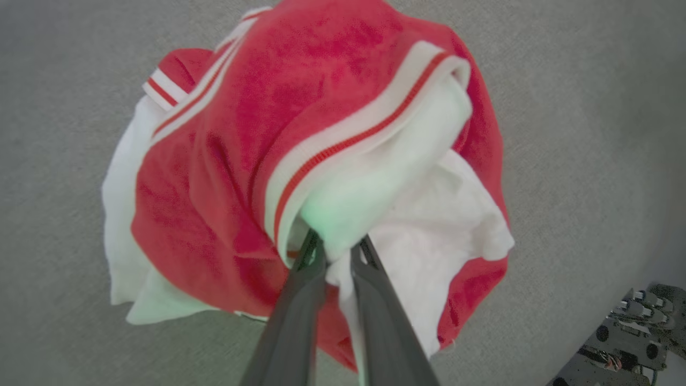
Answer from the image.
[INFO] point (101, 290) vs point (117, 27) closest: point (101, 290)
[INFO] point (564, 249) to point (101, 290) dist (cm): 28.5
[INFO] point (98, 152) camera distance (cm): 15.3
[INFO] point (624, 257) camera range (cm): 17.3
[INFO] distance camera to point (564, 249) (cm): 16.9
